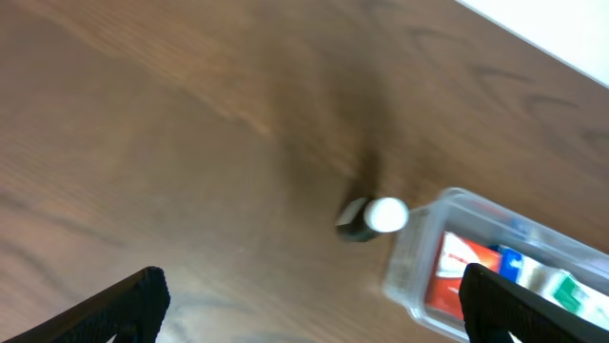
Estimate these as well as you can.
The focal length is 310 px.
Hey, if someone wanted to slide the red box at column 461, row 252 so it lines up with the gripper, would they push it right or left in the photo?
left
Would the fingertips move past the container at column 461, row 213 with the gripper advancing 11cm?
no
Relative to the red box at column 461, row 252, where is the white cap at column 385, row 214 along the camera's left/right, up/down and forward/back axes? (in centimetres) Positive means left and down and forward.
10.8, -5.5, -8.1
To get the container at column 461, row 213 to the horizontal middle of the wrist-camera image, which way does it need to be moved sideways?
left
